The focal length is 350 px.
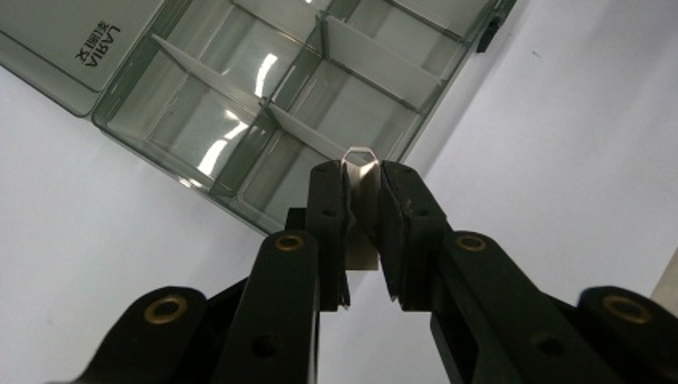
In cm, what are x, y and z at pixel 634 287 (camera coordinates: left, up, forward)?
(-16.2, -5.2, 18.9)

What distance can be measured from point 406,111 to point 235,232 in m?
0.117

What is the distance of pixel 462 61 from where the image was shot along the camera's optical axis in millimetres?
160

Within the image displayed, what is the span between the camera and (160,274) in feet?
0.623

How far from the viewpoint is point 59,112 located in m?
0.198

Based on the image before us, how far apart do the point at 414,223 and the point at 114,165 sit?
18.8 cm

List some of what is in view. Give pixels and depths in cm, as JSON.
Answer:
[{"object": "small metal clip", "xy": [362, 205], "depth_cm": 9.8}]

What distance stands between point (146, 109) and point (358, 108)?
0.120 m

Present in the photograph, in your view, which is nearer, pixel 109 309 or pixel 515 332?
pixel 515 332

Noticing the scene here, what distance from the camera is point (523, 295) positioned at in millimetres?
58

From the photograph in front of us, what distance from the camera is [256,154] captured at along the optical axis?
0.183 meters

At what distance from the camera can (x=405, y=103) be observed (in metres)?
0.194

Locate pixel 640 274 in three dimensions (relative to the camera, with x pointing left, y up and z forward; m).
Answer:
(-0.165, -0.045, 0.189)

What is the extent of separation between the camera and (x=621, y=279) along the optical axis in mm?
189

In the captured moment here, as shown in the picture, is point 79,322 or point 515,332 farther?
point 79,322

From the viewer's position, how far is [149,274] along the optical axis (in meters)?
0.190

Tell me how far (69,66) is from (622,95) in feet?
1.005
